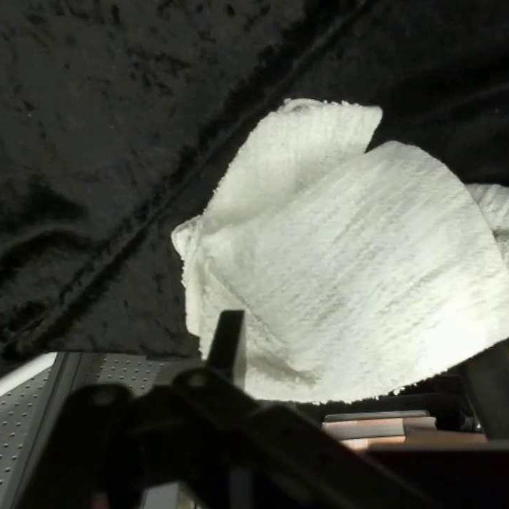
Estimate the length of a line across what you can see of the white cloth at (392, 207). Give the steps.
Physical size: about 11.6 cm
Edges: (372, 107), (428, 376)
Size in the image = sqrt((428 - 372)^2 + (376 - 107)^2) = 275 px
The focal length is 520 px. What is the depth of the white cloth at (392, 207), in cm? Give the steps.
Distance = focal length * physical size / size in the image = 520 * 11.6 / 275 = 21.9 cm
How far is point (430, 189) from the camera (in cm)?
21.5
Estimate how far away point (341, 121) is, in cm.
22.0
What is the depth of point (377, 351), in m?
0.212
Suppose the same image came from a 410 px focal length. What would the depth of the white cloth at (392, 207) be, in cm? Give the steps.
Distance = focal length * physical size / size in the image = 410 * 11.6 / 275 = 17.3 cm
